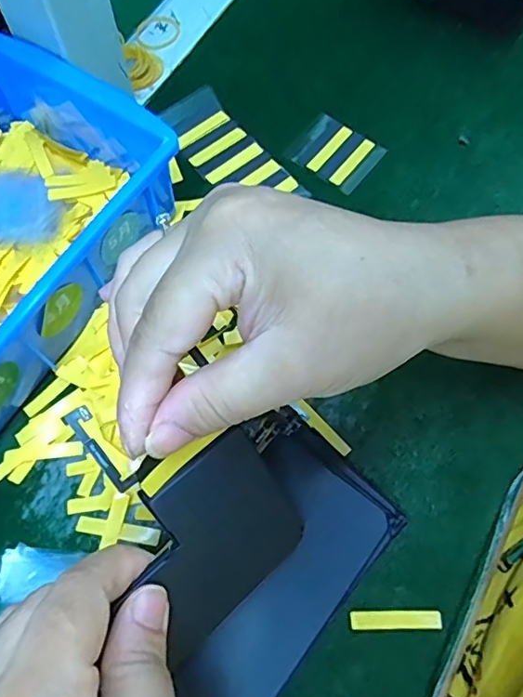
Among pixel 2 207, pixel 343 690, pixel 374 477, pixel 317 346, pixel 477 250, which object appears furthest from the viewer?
pixel 2 207

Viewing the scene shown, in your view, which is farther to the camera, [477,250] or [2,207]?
[2,207]

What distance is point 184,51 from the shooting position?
37.6 cm

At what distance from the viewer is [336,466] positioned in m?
0.251

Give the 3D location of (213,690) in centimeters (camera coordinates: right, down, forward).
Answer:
(-1.9, 13.1, 21.0)

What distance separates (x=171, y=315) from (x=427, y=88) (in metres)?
0.293

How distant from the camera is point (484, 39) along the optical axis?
37.6 cm

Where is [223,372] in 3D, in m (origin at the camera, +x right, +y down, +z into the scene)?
(-0.011, 0.007, 0.160)

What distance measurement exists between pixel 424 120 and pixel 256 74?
0.383ft

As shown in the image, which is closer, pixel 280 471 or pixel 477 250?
pixel 477 250

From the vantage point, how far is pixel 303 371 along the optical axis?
0.154 metres

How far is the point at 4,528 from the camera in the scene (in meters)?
0.260

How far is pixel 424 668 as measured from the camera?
0.236 m

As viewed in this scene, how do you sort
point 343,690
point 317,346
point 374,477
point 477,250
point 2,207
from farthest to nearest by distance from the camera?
point 2,207
point 374,477
point 343,690
point 477,250
point 317,346

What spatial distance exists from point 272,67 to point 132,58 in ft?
0.308

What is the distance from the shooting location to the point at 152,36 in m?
0.381

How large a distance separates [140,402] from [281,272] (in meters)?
0.058

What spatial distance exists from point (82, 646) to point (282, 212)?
128 millimetres

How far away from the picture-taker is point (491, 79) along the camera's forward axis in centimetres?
36.5

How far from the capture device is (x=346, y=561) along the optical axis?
232mm

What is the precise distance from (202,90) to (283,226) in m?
0.245

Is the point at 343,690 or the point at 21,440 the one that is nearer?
the point at 343,690

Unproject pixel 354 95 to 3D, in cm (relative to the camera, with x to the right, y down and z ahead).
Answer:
(6.0, -16.4, 35.6)
